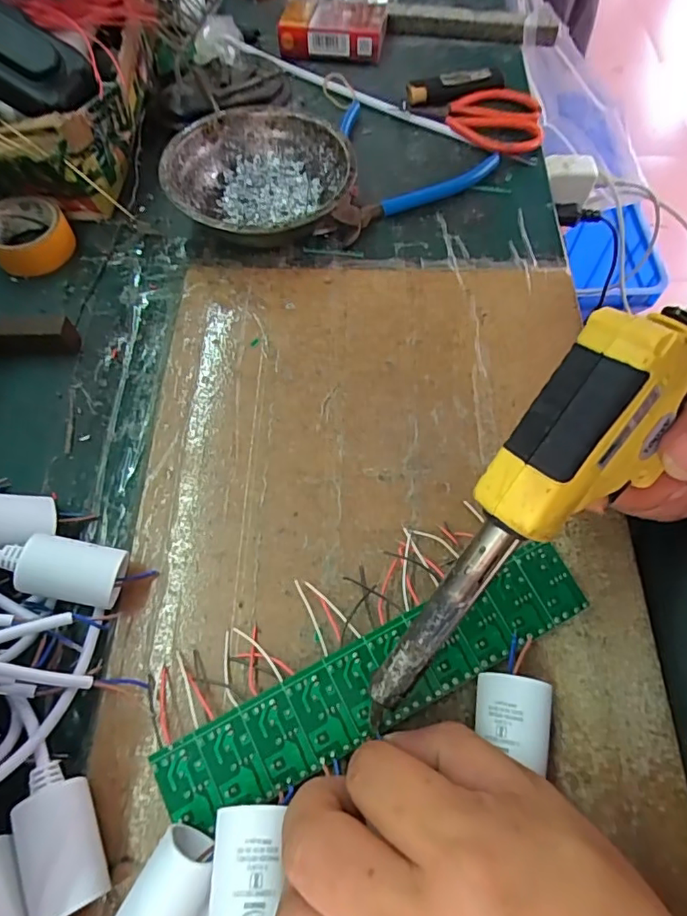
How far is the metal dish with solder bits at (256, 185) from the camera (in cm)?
37.3
